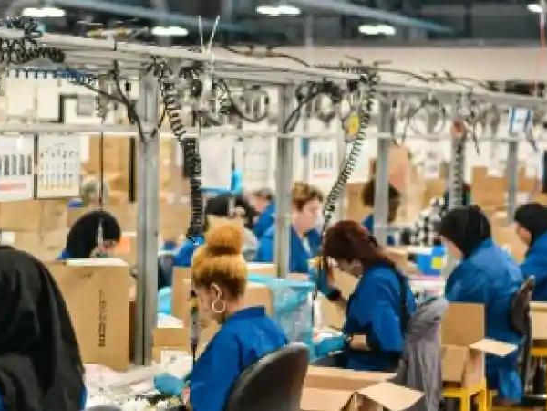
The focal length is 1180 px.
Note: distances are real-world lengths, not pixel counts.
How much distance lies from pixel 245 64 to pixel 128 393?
122 centimetres

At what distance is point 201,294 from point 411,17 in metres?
8.74

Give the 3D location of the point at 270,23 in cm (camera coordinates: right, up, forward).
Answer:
(-3, 183, 1184)

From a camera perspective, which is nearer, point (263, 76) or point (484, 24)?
point (263, 76)

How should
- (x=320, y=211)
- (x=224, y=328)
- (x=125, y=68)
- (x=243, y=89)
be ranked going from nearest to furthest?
1. (x=224, y=328)
2. (x=125, y=68)
3. (x=243, y=89)
4. (x=320, y=211)

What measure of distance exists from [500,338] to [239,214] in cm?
329

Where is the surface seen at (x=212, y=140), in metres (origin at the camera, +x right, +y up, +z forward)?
(-0.25, 0.27, 4.84)

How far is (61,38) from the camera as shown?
3223mm

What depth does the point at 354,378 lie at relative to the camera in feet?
14.0

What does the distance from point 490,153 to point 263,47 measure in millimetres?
4981

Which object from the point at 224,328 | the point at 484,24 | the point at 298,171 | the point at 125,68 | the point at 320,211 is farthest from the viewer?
the point at 484,24

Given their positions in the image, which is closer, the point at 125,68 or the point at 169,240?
the point at 125,68

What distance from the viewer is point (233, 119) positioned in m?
7.59

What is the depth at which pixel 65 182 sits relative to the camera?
157 inches

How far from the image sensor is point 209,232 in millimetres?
3797

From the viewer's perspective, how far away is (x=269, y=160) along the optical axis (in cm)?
629

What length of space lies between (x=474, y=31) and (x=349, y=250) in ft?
25.2

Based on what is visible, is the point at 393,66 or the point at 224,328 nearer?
the point at 224,328

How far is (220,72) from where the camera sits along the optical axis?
4476mm

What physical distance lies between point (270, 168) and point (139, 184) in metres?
3.14

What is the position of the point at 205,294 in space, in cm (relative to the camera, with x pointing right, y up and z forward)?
(-20, -27, 354)

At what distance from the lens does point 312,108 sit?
215 inches

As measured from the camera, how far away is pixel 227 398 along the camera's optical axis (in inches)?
127
